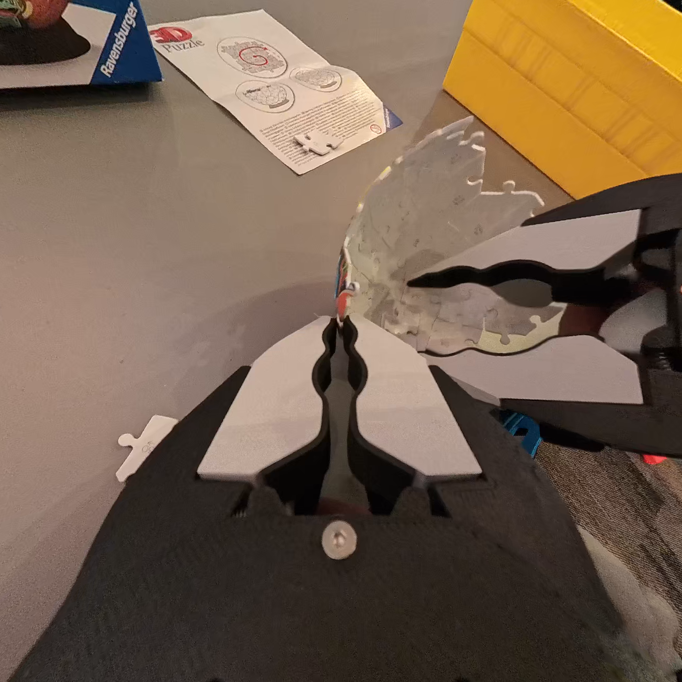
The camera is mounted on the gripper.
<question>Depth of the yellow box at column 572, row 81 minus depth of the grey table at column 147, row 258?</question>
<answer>8.7 centimetres</answer>
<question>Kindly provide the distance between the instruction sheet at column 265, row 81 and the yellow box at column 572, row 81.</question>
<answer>27.9 centimetres</answer>
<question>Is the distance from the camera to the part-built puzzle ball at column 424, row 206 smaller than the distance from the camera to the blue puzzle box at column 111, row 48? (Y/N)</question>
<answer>Y</answer>
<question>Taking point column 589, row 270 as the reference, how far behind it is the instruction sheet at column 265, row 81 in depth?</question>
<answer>15.6 centimetres</answer>
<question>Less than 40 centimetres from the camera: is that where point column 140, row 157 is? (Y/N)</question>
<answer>Y</answer>
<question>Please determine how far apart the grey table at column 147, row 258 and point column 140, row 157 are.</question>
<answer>8.6 centimetres</answer>
